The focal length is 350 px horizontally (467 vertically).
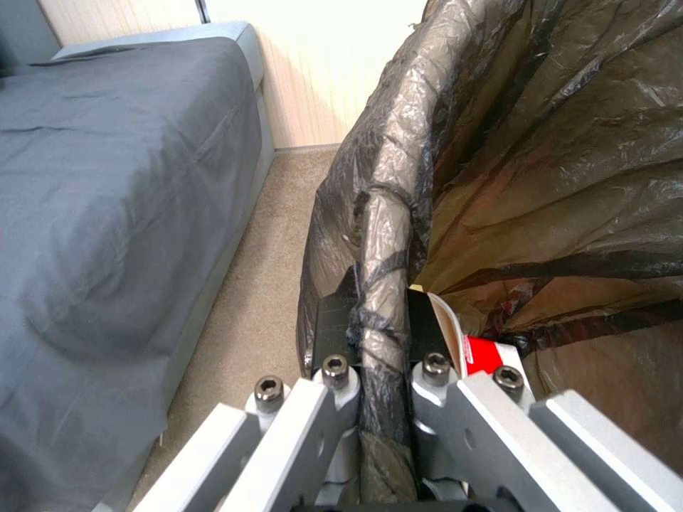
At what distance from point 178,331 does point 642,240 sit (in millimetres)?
555

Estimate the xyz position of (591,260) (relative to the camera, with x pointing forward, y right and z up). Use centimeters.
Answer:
(23.4, 17.1, -0.1)

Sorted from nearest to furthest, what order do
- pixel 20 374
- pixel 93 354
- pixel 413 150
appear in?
pixel 413 150
pixel 20 374
pixel 93 354

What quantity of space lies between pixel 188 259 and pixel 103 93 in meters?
0.337

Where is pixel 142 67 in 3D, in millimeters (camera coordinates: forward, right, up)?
(718, -412, 298)

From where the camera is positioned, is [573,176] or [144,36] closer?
[573,176]

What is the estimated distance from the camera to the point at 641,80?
173 millimetres

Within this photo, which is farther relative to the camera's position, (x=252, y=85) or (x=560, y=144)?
(x=252, y=85)

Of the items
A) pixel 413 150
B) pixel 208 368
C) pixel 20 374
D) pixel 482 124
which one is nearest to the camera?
pixel 413 150

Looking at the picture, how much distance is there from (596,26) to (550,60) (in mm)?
21

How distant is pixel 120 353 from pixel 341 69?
71.6 centimetres

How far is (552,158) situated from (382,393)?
0.178 metres

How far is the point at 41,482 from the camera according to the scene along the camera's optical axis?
36.5cm

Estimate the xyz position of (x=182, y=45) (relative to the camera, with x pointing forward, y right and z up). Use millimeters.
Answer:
(770, -353, 358)

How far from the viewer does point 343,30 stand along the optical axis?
85.0 cm

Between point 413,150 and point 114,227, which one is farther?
point 114,227

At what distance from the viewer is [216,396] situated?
0.620 metres

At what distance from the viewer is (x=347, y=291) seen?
136mm

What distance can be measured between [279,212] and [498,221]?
2.332ft

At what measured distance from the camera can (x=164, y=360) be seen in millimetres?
507

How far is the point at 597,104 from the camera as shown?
0.608ft

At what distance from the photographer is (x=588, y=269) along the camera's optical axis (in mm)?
239

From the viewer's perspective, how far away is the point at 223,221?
2.160ft
